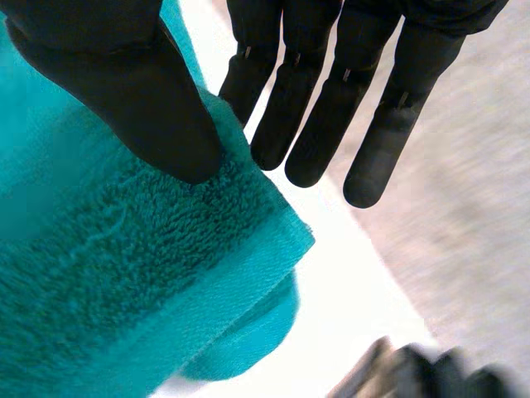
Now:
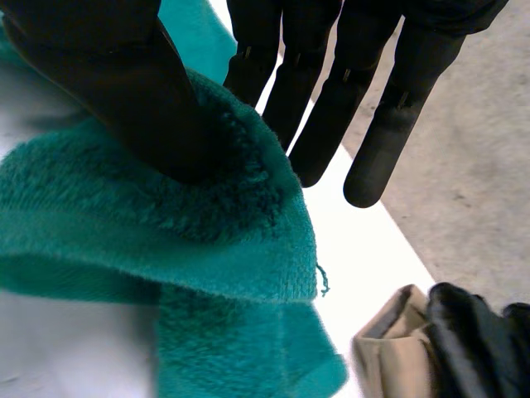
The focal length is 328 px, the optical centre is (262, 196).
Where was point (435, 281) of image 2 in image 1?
[418, 322]
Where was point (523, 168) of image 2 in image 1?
[502, 212]
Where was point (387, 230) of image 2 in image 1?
[369, 271]
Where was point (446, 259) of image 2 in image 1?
[429, 300]
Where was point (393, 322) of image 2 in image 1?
[364, 382]
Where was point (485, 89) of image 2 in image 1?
[464, 133]
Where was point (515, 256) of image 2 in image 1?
[497, 300]
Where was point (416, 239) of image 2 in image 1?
[399, 278]
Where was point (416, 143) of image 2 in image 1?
[399, 182]
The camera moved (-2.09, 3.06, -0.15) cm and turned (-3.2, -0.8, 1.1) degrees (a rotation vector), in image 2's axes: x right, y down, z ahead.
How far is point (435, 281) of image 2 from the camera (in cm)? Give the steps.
Match in image 1: (418, 322)
Lens distortion: small
With the camera's turn undone = (418, 322) rotated by (3.2, 0.8, -1.1) degrees = (423, 299)
Disparity in y = 299 - 281 = 18 px
Pixels from centre = 299 - 196 = 103 px
Depth = (focal length · move down - pixels from centre · move ahead) / disparity = (328 · 3.06 - 103 · (-0.15)) / 18 = (1003.68 - (-15.45)) / 18 = 1019.13 / 18 = 56.6 cm
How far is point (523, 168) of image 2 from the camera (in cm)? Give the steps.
Match in image 1: (502, 212)
Lens distortion: small
With the camera's turn undone = (502, 212) rotated by (3.2, 0.8, -1.1) degrees = (509, 189)
Disparity in y = 189 - 168 = 21 px
Pixels from centre = 189 - 196 = -7 px
Depth = (focal length · move down - pixels from centre · move ahead) / disparity = (328 · 3.06 - (-7) · (-0.15)) / 21 = (1003.68 - 1.05) / 21 = 1002.63 / 21 = 47.7 cm
